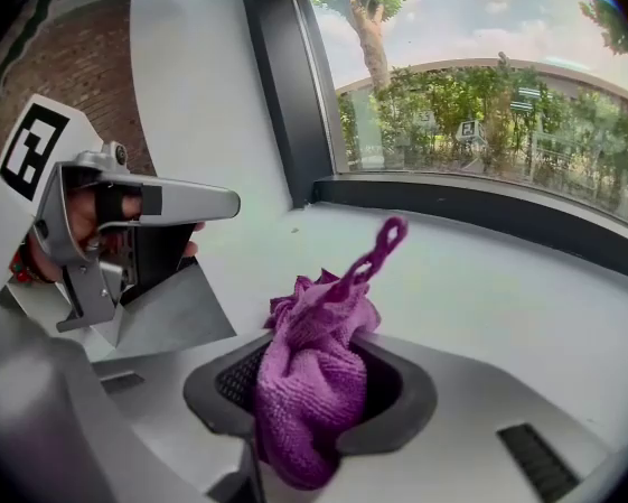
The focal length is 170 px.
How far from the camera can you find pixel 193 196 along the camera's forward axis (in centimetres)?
9.8

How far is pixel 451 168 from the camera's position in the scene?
237mm

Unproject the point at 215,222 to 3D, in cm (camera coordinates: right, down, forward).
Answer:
(-19.2, -5.6, 29.7)

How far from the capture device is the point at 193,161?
0.240m

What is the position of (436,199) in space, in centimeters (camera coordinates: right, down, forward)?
(18.4, -7.6, 21.5)

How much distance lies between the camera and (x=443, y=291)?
0.133m

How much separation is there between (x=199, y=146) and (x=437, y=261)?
0.404m

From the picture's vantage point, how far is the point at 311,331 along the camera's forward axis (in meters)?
0.076

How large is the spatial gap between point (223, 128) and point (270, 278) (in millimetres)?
295

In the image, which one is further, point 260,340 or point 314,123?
point 314,123

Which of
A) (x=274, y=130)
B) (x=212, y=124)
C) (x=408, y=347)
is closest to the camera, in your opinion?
(x=408, y=347)

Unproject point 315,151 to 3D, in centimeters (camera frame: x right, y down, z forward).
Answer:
(0.3, -23.1, 35.5)

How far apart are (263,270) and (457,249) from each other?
24.8cm

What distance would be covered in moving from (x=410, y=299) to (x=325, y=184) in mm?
304

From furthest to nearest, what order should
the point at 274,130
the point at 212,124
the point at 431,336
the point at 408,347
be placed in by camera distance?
1. the point at 274,130
2. the point at 212,124
3. the point at 431,336
4. the point at 408,347

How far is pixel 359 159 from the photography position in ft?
1.197

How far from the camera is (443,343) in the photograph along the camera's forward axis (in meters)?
0.098

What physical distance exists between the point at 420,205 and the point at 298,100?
325 mm

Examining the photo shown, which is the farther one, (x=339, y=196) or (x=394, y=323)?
(x=339, y=196)

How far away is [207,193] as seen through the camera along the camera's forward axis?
108 mm

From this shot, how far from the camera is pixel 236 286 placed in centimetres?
20.5

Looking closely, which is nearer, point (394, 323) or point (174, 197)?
point (174, 197)

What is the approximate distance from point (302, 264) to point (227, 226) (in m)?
0.202
